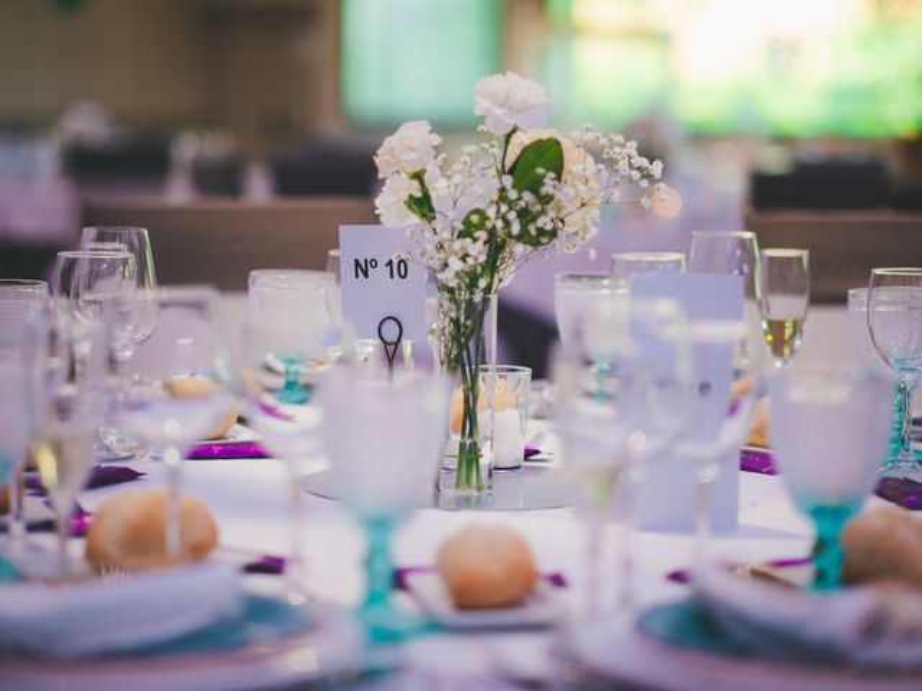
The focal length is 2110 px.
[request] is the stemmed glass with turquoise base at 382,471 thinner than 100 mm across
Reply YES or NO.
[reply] YES.
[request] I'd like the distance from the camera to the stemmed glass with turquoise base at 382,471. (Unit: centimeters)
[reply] Roughly 143.1 cm from the viewpoint.
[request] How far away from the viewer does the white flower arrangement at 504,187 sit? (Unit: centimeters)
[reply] Somewhere near 187.0 cm.
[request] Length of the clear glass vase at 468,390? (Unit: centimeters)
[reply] around 18.3 cm
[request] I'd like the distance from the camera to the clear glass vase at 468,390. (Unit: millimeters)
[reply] Close to 1941 mm.
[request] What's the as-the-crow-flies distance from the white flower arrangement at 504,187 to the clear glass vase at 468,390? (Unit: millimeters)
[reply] My estimate is 198 mm.
